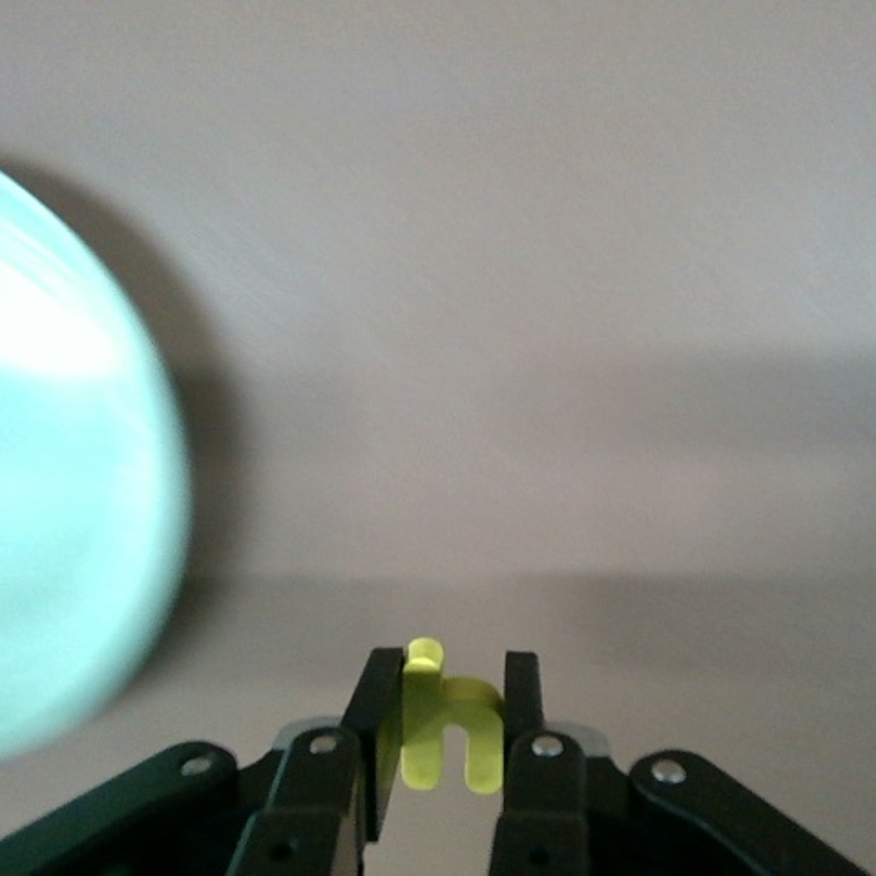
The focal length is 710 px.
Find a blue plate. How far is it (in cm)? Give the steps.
Position in the image: (46, 457)
Edge pixels: (47, 210), (47, 738)
Size in the image = 738 - 210 = 528 px
True size ≈ 16.8 cm
Distance from the camera = focal length * true size / size in the image = 710 * 16.8 / 528 = 22.6 cm
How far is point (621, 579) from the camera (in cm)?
23.4
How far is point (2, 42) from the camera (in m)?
0.216
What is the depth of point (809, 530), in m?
0.229
